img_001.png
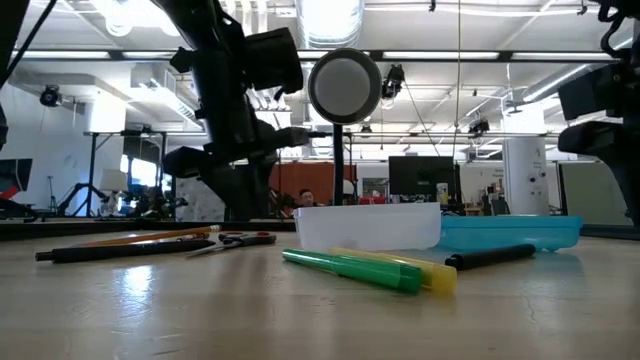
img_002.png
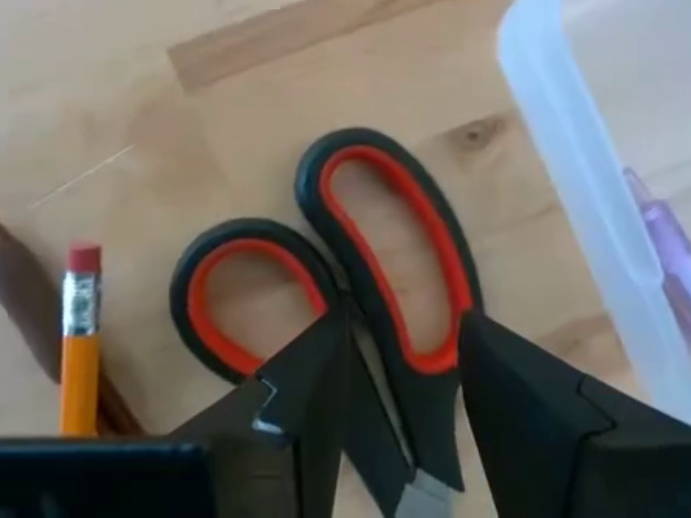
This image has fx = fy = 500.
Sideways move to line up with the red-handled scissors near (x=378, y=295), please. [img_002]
0.005 metres left
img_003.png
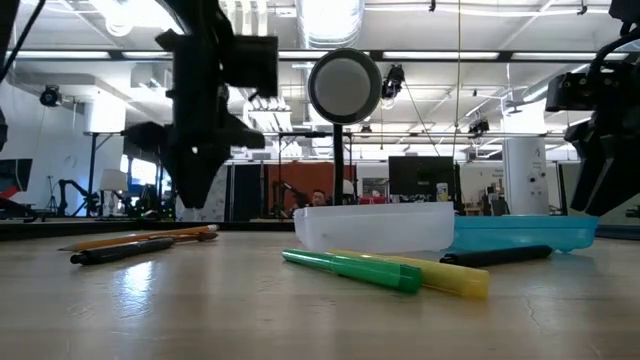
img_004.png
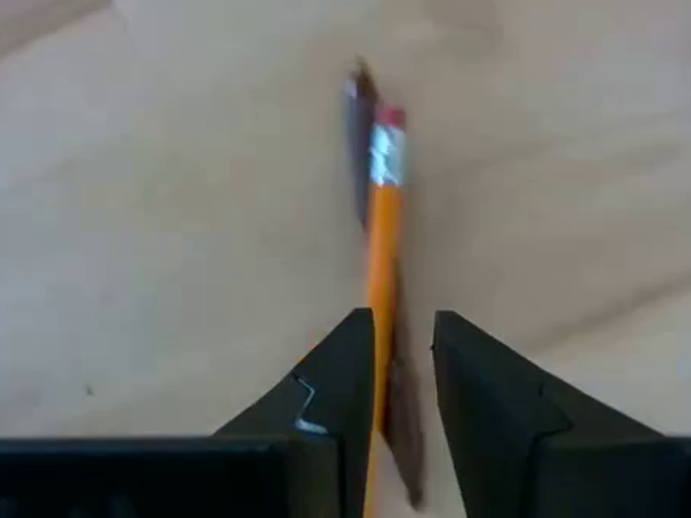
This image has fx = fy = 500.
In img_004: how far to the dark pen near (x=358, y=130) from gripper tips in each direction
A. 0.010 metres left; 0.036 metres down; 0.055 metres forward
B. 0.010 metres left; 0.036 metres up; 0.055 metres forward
B.
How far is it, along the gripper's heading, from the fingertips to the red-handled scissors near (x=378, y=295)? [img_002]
0.027 metres
